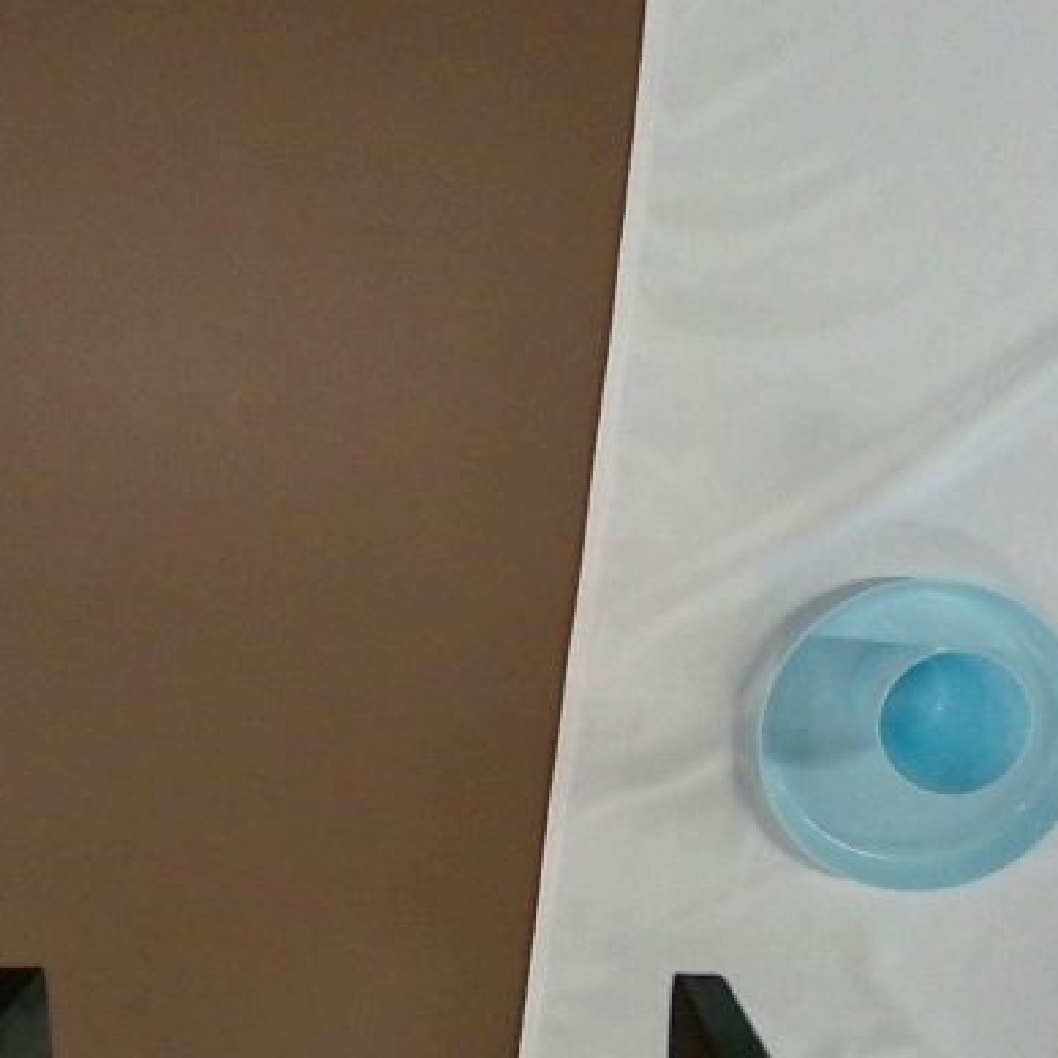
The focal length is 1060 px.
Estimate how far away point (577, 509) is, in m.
0.61
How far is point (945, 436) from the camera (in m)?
0.59
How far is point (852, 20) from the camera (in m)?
0.56
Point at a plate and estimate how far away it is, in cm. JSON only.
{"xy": [822, 795], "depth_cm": 61.8}
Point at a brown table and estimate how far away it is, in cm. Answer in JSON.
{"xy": [36, 461], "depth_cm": 63.1}
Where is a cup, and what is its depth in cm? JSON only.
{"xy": [956, 722], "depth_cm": 59.7}
